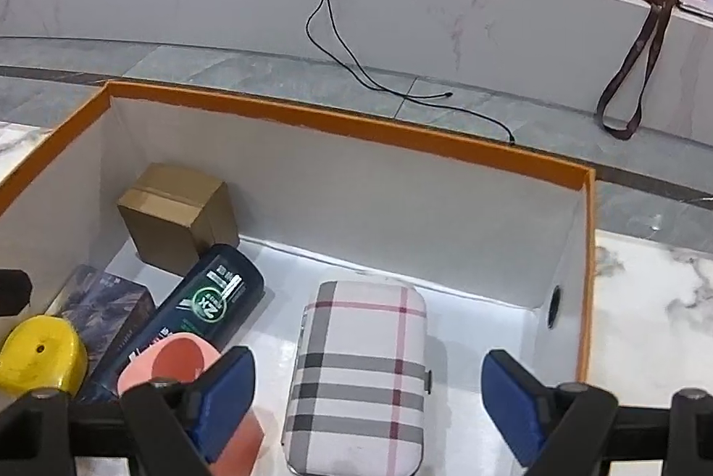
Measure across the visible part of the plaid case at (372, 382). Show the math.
Actual span ≈ 6.0 cm
Edge pixels: (292, 379), (425, 385)
Span in pixels = √((425 - 292)² + (385 - 379)²) = 133 px
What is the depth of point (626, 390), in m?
0.282
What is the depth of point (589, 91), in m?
1.156
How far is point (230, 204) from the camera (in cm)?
33.3
